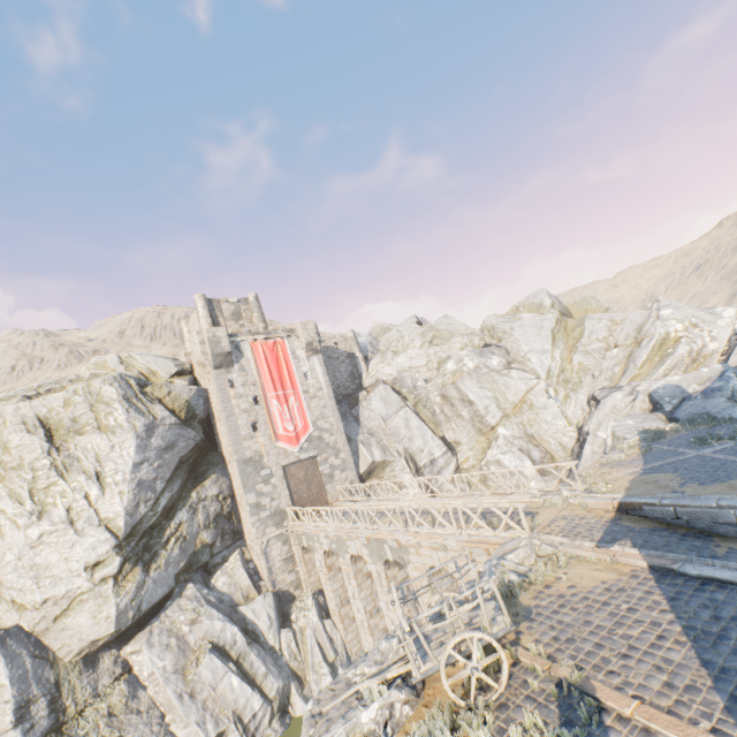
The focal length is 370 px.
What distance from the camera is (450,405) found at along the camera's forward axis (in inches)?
1331

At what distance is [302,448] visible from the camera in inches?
1098

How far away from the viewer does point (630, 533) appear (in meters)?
11.3

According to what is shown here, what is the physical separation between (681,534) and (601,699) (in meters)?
7.36

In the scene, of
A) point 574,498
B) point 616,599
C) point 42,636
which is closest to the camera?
point 616,599

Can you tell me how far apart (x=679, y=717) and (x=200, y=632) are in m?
21.9

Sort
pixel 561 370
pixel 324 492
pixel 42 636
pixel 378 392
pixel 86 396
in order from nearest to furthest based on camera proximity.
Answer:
pixel 42 636 < pixel 86 396 < pixel 324 492 < pixel 561 370 < pixel 378 392

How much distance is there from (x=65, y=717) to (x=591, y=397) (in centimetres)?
3522

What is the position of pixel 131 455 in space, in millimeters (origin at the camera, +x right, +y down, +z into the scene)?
(-13626, 5006, 21219)

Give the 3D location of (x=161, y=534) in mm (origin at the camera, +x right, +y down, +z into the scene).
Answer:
(-12034, 9687, 21453)

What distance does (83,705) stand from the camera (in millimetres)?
16719

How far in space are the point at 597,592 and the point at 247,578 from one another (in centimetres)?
2130

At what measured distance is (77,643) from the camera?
17.9 meters

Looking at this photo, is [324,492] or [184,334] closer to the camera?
[324,492]

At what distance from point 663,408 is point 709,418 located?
3739 millimetres

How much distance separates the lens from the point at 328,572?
22.6 metres

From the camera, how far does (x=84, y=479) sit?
2023cm

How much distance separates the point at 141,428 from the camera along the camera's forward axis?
876 inches

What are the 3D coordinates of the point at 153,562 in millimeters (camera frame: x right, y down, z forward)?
(-11929, 10778, 20469)

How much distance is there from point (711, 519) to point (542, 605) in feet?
20.1

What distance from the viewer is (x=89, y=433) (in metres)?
21.5

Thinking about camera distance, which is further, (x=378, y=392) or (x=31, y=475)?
(x=378, y=392)

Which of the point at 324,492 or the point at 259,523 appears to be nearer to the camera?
the point at 259,523
